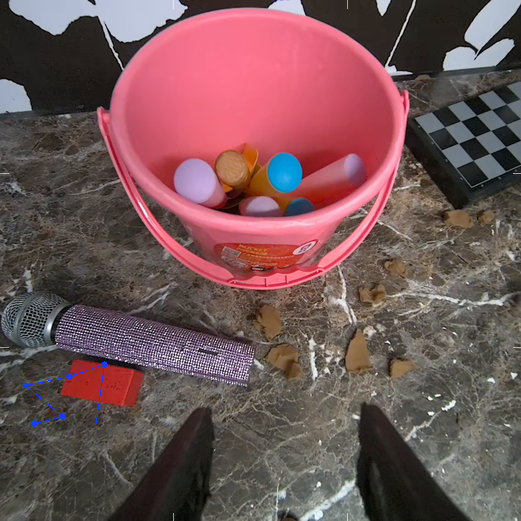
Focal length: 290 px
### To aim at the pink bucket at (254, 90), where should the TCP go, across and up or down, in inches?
left 1.0 and up 3.6

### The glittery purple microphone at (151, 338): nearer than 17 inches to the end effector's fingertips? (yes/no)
yes

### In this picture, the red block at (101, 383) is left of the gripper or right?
left

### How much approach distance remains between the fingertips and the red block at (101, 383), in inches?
4.8

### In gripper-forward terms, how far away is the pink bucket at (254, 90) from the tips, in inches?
10.8

